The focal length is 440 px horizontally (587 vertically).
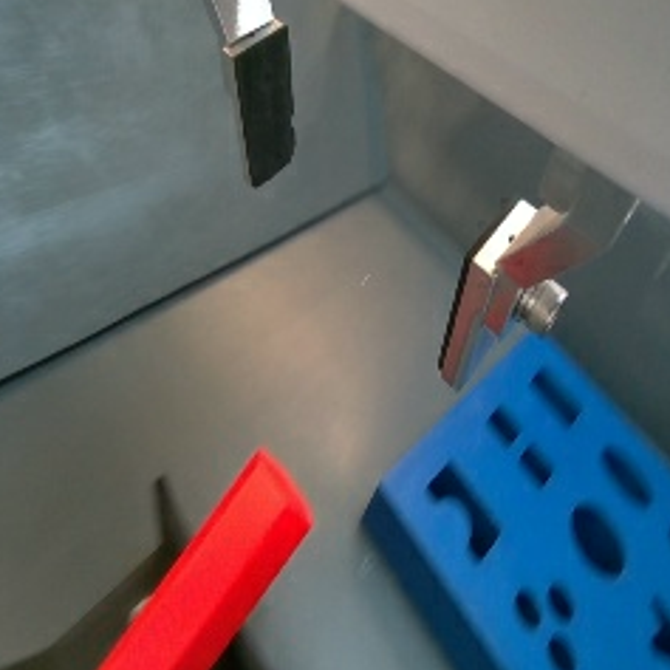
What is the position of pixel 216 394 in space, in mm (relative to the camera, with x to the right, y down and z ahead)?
(-99, 37, 368)

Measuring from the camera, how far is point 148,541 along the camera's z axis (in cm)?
29.8

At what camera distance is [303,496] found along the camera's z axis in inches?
13.48

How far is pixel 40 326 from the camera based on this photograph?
1.105ft

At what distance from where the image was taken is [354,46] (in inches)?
21.74

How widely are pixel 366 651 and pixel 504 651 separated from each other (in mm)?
89

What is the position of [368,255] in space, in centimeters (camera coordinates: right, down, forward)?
(3.9, -6.8, 50.7)

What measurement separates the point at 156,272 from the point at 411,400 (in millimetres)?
249

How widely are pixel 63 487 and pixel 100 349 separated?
0.093 metres

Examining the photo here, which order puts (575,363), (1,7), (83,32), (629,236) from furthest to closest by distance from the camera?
(575,363) → (629,236) → (83,32) → (1,7)

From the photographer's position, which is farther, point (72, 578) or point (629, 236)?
point (629, 236)

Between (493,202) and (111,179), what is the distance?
1.314ft

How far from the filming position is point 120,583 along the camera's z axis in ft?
0.901

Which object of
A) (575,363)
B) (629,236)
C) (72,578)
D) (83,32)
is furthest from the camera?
(575,363)

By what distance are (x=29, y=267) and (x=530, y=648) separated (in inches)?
15.93

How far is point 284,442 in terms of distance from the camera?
14.23 inches

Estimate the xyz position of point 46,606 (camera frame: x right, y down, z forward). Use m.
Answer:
(-0.175, 0.124, 0.265)

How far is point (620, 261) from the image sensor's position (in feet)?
1.471

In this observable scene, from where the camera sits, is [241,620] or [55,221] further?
[55,221]

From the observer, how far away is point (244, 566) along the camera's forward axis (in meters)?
0.203

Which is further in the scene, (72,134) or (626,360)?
(626,360)

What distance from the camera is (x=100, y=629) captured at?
0.260 meters

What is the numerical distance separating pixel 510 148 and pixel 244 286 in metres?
0.315
